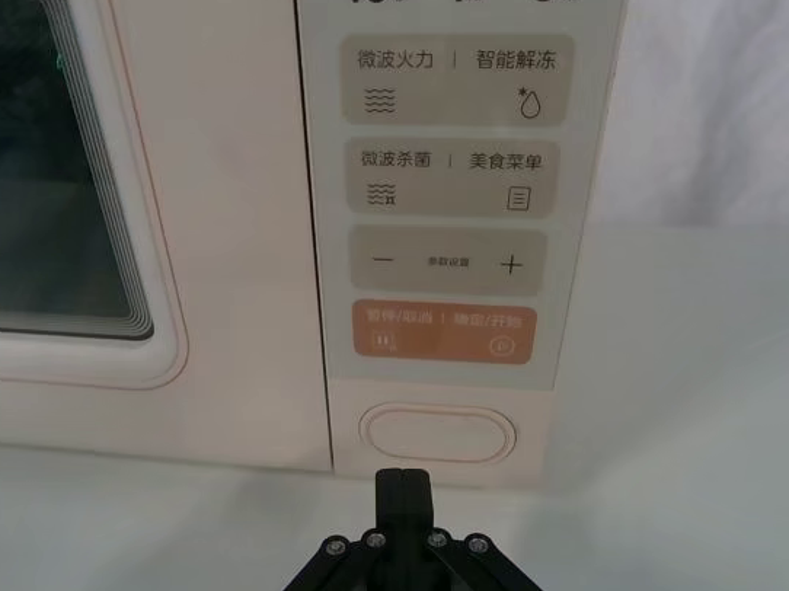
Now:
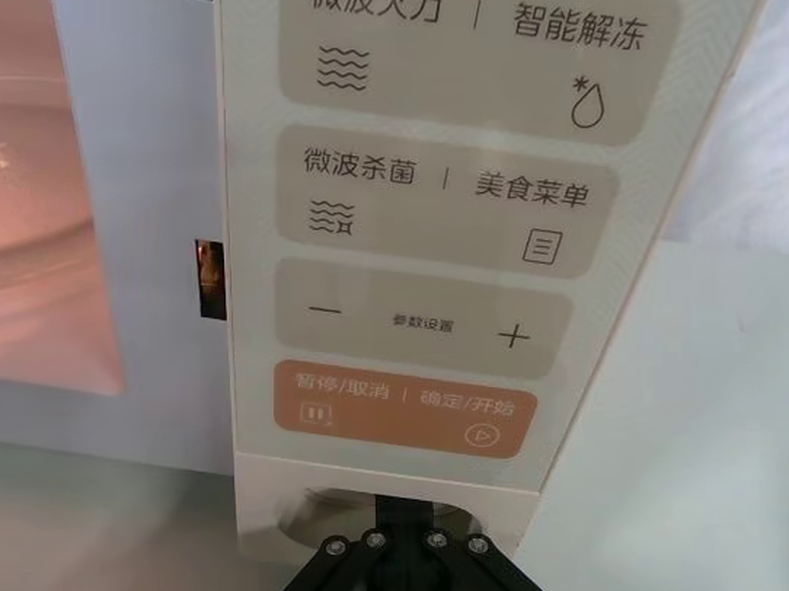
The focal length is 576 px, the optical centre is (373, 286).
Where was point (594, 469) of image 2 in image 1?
[621, 410]
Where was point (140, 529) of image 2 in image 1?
[257, 467]
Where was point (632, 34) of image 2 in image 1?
[547, 59]
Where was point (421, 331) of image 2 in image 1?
[447, 267]
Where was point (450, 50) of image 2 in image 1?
[442, 82]
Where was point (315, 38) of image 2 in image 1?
[362, 85]
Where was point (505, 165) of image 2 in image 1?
[486, 147]
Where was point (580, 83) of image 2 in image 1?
[522, 91]
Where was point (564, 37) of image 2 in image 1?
[507, 66]
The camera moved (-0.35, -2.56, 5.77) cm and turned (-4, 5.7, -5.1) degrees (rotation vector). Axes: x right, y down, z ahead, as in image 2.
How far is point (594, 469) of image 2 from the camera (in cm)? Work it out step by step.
Match in image 1: (621, 410)
Lens distortion: small
Corrected for the turn = (621, 410) rotated by (4, -5.7, 5.1) degrees = (543, 383)
Parallax in y = 383 - 469 = -86 px
Pixels from centre = 383 - 286 = 97 px
Depth = (focal length × move down - pixels from centre × move ahead) / parallax = (576 × (-2.56) - 97 × 5.77) / (-86) = (-1474.56 - 559.69) / (-86) = -2034.25 / (-86) = 23.7 cm
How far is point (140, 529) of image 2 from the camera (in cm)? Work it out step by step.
Match in image 1: (257, 467)
Lens distortion: small
Corrected for the turn = (257, 467) rotated by (4, -5.7, 5.1) degrees = (185, 414)
Parallax in y = 414 - 529 = -115 px
Pixels from centre = 414 - 286 = 128 px
Depth = (focal length × move down - pixels from centre × move ahead) / parallax = (576 × (-2.56) - 128 × 5.77) / (-115) = (-1474.56 - 738.56) / (-115) = -2213.12 / (-115) = 19.2 cm
